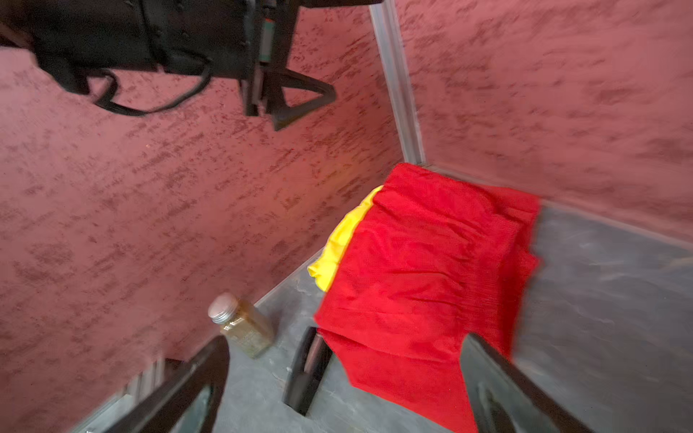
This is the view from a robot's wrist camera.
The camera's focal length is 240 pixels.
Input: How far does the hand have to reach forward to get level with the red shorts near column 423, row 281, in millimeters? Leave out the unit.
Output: 187
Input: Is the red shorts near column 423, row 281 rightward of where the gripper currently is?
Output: yes
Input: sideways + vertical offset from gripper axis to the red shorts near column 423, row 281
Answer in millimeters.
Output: right 112, down 137
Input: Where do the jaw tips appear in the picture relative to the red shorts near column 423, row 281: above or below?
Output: below
